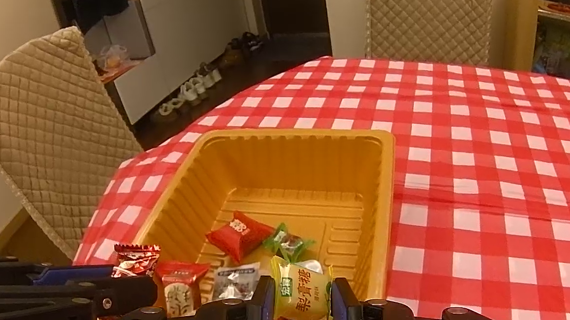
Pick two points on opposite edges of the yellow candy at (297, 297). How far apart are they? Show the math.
True size ~ 2.1 cm
Edges: (294, 319), (303, 267)
Apparent size = sqrt((303 - 294)**2 + (319 - 267)**2) = 53 px
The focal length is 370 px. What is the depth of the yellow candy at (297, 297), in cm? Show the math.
Distance = focal length * true size / apparent size = 370 * 2.1 / 53 = 14.7 cm
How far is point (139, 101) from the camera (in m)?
2.106
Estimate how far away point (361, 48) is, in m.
1.462
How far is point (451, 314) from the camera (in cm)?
8.7
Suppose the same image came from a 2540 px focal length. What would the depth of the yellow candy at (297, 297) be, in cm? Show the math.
Distance = focal length * true size / apparent size = 2540 * 2.1 / 53 = 100.6 cm
